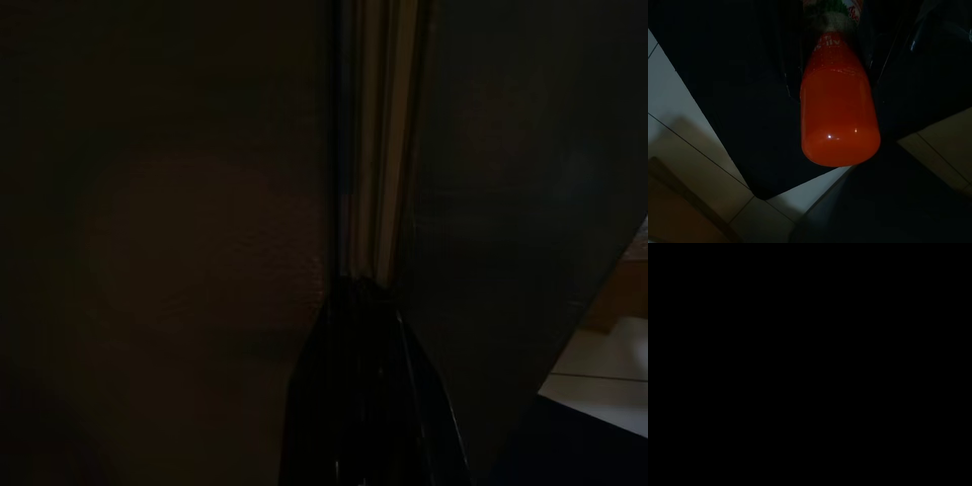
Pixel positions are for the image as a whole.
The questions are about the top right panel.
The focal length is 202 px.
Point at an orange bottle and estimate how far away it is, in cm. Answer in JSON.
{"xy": [840, 111], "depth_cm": 6.2}
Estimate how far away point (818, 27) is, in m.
0.080
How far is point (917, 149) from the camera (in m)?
0.735
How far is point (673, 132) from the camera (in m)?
0.710
